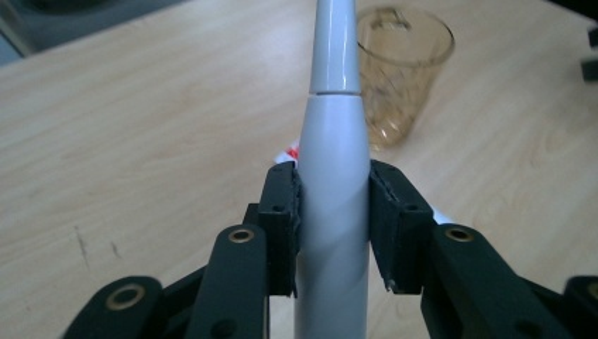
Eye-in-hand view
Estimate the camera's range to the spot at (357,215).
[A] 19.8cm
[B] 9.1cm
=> B
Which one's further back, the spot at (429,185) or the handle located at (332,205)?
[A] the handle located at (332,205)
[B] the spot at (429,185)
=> B
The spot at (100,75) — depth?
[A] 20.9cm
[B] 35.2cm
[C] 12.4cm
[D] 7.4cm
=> B
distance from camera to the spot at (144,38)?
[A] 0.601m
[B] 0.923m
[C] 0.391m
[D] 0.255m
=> C
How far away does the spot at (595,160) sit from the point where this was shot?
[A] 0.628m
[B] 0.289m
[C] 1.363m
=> B
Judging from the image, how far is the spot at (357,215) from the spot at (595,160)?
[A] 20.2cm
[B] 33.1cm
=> B
